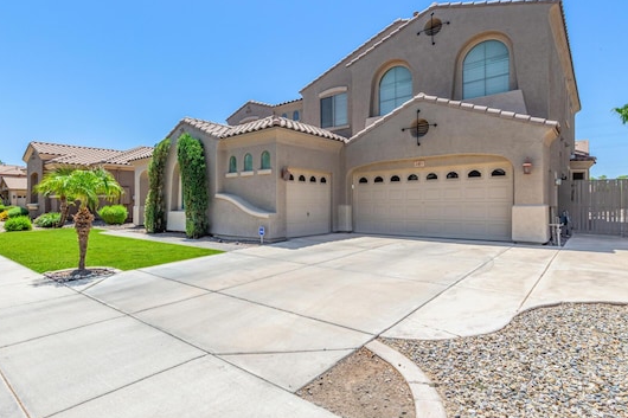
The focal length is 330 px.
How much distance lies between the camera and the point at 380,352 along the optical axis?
3925mm

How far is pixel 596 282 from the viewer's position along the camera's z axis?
23.1 ft

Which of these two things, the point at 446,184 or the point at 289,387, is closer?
the point at 289,387

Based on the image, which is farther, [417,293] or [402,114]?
[402,114]

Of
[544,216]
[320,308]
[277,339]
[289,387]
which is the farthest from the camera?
[544,216]

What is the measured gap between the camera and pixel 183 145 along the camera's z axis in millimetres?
14926

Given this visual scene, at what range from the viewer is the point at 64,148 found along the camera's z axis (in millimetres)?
27436

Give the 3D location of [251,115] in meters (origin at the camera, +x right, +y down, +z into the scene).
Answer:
(-5.13, -7.65, 26.61)

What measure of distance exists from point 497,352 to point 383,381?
153cm

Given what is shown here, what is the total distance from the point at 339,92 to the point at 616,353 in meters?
18.6

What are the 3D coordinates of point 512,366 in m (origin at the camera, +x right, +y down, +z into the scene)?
(2.05, 1.63, 3.64)

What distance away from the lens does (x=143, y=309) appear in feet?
17.4

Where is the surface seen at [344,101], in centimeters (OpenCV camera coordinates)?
(177, -656, 2013)

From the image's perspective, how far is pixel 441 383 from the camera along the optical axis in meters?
3.32

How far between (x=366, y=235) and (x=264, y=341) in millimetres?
11808

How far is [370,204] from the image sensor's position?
634 inches

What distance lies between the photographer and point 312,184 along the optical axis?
1514cm

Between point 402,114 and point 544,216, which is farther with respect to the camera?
point 402,114

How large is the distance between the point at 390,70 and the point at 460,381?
57.4ft

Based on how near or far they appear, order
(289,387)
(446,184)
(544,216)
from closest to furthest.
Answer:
(289,387) < (544,216) < (446,184)

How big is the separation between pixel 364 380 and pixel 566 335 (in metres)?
2.89

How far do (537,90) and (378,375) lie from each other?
14.8 metres

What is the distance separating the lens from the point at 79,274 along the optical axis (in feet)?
24.8
